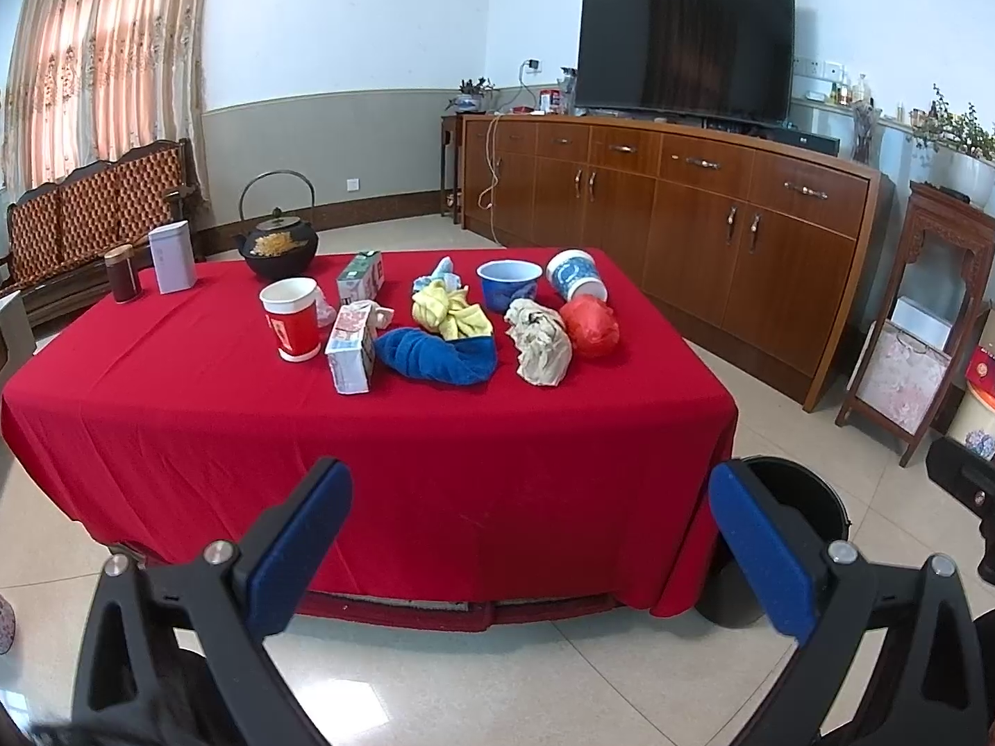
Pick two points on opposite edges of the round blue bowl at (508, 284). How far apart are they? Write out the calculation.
Real size ≈ 7.7 cm
Edge pixels: (482, 291), (539, 277)
Size in the image = √((539 − 482)² + (291 − 277)²) = 59 px
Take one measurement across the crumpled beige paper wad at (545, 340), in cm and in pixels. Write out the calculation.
Real size ≈ 5.4 cm
Edge pixels: (515, 347), (567, 335)
Size in the image = √((567 − 515)² + (347 − 335)²) = 53 px
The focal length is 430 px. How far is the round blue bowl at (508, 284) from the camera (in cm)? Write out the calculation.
Distance = focal length × real size / size in the image = 430 × 7.7 / 59 = 56.1 cm
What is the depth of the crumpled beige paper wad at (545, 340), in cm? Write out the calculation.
Distance = focal length × real size / size in the image = 430 × 5.4 / 53 = 43.8 cm
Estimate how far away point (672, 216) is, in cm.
141.3
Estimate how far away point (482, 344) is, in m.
0.45
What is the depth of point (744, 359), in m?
1.31
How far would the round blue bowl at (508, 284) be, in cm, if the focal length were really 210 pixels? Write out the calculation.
Distance = focal length × real size / size in the image = 210 × 7.7 / 59 = 27.4 cm
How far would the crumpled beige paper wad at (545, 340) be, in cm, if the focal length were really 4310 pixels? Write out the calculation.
Distance = focal length × real size / size in the image = 4310 × 5.4 / 53 = 439.1 cm
